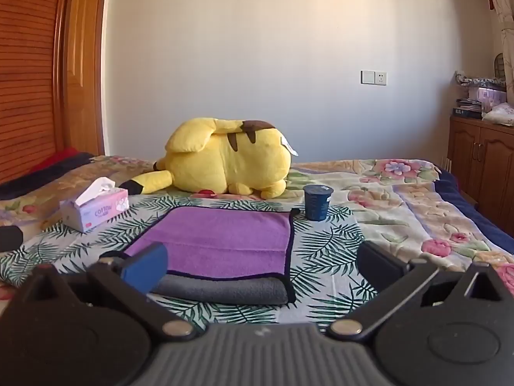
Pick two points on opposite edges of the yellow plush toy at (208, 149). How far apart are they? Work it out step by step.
True span ≈ 21.4 cm
Opposite edges: (207, 189), (210, 118)
Span in pixels = √((210 - 207)² + (189 - 118)²) = 71 px
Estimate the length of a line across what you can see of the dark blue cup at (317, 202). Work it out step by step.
True span ≈ 5.1 cm
Opposite edges: (305, 202), (328, 203)
Span in pixels = √((328 - 305)² + (203 - 202)²) = 23 px
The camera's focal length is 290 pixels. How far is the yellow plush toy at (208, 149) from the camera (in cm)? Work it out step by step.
Depth = focal length × true span / span in pixels = 290 × 21.4 / 71 = 87.4 cm
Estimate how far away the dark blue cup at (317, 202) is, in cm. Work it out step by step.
Depth = focal length × true span / span in pixels = 290 × 5.1 / 23 = 64.3 cm
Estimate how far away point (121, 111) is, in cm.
189.8
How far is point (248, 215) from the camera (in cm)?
63.0
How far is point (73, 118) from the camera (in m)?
1.562
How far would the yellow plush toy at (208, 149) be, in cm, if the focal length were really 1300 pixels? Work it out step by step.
Depth = focal length × true span / span in pixels = 1300 × 21.4 / 71 = 391.8 cm
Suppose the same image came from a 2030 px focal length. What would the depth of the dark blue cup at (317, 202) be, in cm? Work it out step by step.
Depth = focal length × true span / span in pixels = 2030 × 5.1 / 23 = 450.1 cm
